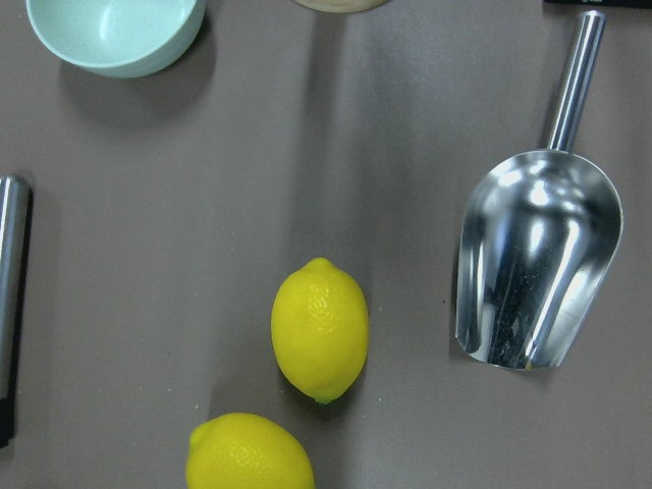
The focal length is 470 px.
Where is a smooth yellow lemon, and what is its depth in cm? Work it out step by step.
Pixel: (320, 318)
Edges: (319, 258), (319, 402)
Apparent span = 402 − 258 = 144 px
Real span ≈ 9.3 cm
Distance from the camera = focal length × real span ÷ apparent span = 470 × 9.3 ÷ 144 = 30.4 cm
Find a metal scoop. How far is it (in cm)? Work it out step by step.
Pixel: (542, 229)
Edges: (497, 166), (621, 224)
Apparent span = √((621 − 497)² + (224 − 166)²) = 137 px
Real span ≈ 8.5 cm
Distance from the camera = focal length × real span ÷ apparent span = 470 × 8.5 ÷ 137 = 29.2 cm
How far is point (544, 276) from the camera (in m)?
0.312
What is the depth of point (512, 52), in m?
0.361
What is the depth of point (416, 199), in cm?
35.3
